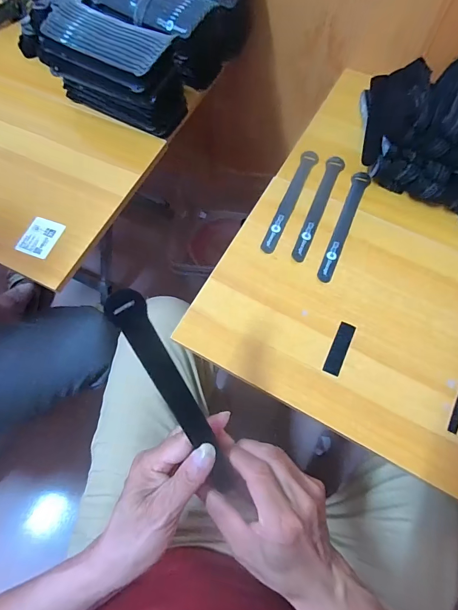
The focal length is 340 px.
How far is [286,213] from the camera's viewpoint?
496 millimetres

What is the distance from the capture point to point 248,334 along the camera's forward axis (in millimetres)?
417

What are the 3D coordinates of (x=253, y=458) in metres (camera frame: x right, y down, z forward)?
(0.021, 0.133, 0.294)

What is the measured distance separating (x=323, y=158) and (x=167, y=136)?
25.9 cm

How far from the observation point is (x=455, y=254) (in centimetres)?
46.7

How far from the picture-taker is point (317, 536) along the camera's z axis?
27.8cm

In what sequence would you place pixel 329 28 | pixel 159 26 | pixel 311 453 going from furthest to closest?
pixel 311 453 → pixel 329 28 → pixel 159 26

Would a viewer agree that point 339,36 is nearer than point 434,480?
No

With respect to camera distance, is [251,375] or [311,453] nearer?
[251,375]

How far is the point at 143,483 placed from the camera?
283mm

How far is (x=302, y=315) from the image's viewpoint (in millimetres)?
435

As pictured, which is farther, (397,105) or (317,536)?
(397,105)

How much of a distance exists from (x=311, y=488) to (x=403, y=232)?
366 millimetres

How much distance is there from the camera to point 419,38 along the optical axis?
53.0 cm

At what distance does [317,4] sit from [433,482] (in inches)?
28.76

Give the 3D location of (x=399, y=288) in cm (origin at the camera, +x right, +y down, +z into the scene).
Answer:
(22.1, -2.2, 44.8)

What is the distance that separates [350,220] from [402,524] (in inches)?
15.61

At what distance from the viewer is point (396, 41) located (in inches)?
21.66

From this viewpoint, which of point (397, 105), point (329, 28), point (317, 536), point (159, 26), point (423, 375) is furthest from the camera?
point (329, 28)

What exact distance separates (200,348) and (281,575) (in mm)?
227

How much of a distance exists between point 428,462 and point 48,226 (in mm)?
571

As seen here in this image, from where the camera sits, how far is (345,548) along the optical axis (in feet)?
1.401

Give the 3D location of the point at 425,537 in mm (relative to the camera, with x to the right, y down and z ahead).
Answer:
(228, 270, 402)
